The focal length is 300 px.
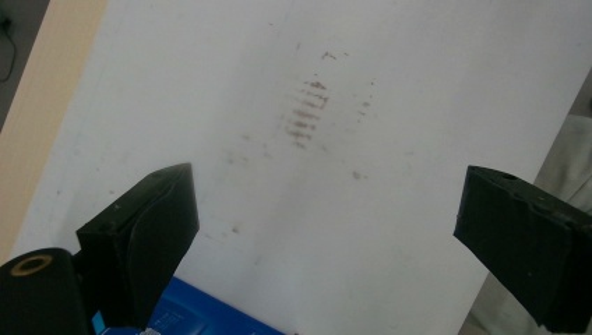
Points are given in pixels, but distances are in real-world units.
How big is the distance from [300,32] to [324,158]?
137mm

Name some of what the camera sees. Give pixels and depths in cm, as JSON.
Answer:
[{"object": "sheet", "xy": [419, 69], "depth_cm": 31.1}]

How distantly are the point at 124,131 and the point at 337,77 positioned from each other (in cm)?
24.9

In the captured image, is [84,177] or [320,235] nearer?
[320,235]

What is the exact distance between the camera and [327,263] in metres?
0.323

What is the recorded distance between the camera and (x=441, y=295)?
0.311 meters

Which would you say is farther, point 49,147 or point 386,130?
point 49,147

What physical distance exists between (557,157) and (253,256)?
36.9 centimetres

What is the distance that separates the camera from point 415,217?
31.3 cm

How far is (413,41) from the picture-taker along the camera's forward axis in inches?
12.27

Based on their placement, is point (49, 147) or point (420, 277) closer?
point (420, 277)

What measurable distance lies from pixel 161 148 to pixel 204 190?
0.070 m

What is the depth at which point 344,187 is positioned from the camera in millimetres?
320

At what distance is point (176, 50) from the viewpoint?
34.0 cm

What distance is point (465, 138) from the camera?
307 millimetres

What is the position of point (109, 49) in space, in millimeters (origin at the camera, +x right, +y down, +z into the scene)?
(-217, -138, 349)

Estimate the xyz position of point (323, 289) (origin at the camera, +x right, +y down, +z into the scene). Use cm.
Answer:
(2.9, 13.0, 32.4)

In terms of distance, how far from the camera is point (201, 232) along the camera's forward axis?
13.32 inches
